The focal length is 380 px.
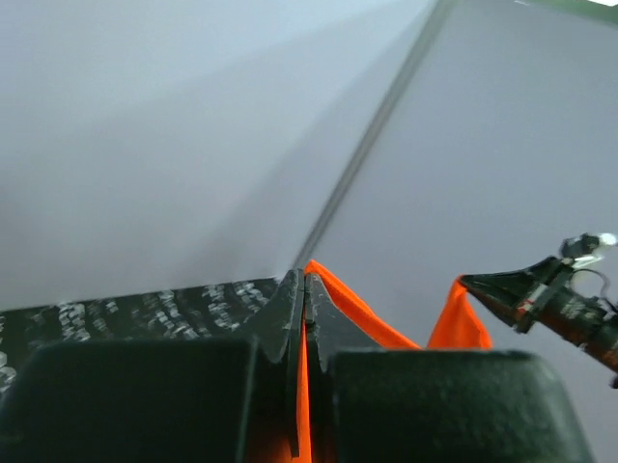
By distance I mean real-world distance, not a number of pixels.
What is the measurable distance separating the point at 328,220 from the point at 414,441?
3.682ft

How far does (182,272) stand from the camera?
0.961 meters

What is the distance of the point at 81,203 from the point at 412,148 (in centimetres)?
74.8

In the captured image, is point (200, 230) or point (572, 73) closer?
point (572, 73)

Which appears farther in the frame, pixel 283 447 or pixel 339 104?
pixel 339 104

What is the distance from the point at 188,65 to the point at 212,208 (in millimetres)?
337

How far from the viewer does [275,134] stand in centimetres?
85.1

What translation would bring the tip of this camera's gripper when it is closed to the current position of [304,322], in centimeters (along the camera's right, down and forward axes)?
(0.0, 0.3, -5.2)

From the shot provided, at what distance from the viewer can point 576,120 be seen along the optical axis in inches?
28.44

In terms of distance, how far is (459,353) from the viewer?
3.5cm

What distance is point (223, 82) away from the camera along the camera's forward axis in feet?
2.275

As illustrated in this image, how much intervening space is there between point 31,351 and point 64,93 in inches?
18.24

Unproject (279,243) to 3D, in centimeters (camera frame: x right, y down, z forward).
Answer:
(-9.3, 2.6, 113.5)

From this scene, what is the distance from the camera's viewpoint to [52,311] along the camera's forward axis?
2.499 feet

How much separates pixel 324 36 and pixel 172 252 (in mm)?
587

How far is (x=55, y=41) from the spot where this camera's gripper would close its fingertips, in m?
0.573

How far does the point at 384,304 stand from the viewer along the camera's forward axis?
1020mm

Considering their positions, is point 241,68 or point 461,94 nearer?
point 241,68

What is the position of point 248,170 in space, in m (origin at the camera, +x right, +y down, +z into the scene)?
(-0.143, -0.150, 0.872)

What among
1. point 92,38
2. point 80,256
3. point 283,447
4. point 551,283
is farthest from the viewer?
point 80,256

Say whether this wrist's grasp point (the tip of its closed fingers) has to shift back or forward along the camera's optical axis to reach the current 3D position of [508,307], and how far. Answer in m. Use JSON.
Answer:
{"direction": "forward", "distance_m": 0.322}

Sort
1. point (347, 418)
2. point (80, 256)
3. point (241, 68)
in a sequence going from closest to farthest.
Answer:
point (347, 418) → point (241, 68) → point (80, 256)

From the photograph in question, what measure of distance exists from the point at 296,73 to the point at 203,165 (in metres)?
0.273

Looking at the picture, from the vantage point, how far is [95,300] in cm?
82.9

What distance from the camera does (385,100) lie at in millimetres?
987

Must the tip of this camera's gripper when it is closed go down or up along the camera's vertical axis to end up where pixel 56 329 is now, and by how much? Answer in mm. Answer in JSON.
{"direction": "down", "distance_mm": 167}

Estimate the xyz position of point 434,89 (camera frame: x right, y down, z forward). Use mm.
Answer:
(299, -353, 905)
